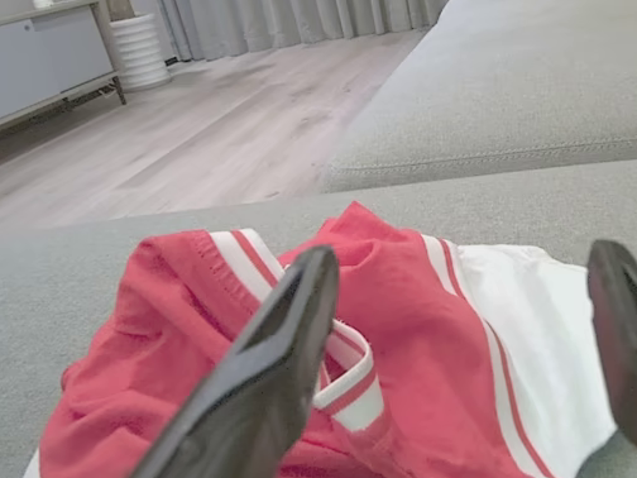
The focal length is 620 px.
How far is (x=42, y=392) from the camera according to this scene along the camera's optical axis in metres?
0.347

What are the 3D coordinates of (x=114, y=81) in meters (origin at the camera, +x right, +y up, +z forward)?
(-0.974, 0.775, 3.276)

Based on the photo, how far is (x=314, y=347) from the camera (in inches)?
3.85

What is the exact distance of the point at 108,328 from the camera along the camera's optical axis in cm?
26.4

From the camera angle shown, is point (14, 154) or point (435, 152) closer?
point (435, 152)

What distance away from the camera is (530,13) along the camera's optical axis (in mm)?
1145

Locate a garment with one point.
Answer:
[389,391]

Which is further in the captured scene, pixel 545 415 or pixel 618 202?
pixel 618 202

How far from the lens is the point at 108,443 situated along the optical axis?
20.2 centimetres

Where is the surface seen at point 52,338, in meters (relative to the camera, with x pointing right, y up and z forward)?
(-0.148, -0.056, 0.396)

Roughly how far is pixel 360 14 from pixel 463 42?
9.607 ft

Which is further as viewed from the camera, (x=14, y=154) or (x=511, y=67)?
(x=14, y=154)

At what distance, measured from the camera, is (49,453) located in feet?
0.695

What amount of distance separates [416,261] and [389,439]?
0.083 meters

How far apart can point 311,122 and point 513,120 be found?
161.2 centimetres

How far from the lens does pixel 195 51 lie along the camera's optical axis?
4.201 metres

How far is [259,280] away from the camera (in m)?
0.234

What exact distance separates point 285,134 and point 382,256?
1.944 meters
